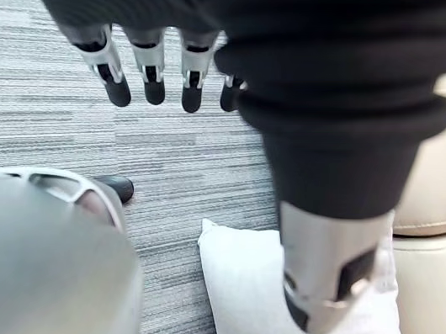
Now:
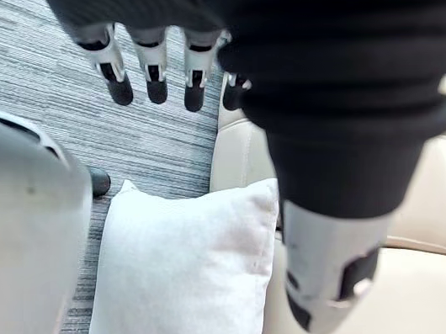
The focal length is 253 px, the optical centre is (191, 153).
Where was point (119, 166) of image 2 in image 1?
[193, 207]
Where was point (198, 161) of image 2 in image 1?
[258, 180]
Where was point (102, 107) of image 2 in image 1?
[163, 160]
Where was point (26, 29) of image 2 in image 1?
[80, 114]
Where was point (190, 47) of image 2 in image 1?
on the gripper
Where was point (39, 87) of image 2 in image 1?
[107, 161]
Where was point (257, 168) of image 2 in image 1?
hidden
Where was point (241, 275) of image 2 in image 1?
[374, 297]
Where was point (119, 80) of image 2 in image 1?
on the gripper
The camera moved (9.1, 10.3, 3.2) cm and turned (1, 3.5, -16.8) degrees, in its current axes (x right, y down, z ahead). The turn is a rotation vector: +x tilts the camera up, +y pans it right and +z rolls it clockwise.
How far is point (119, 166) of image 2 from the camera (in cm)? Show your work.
Match in image 1: (193, 207)
Lens distortion: small
Without the rotation = (193, 207) rotated by (-1, -3.5, 16.8) degrees = (161, 208)
Disparity in x = 161 - 119 = 42 px
Pixels from centre = 161 - 191 = -30 px
Depth = (focal length * move right - pixels from centre * move ahead) / disparity = (253 * 9.1 - (-30) * 3.2) / 42 = (2302.3 - (-96)) / 42 = 2398.3 / 42 = 57.1 cm
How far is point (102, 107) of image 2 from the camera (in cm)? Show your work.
Match in image 1: (163, 160)
Lens distortion: small
Without the rotation = (163, 160) rotated by (-1, -3.5, 16.8) degrees = (146, 154)
Disparity in y = 154 - 107 = 47 px
Pixels from centre = 154 - 153 = 1 px
Depth = (focal length * move down - pixels from centre * move ahead) / disparity = (253 * 10.3 - 1 * 3.2) / 47 = (2605.9 - 3.2) / 47 = 2602.7 / 47 = 55.4 cm
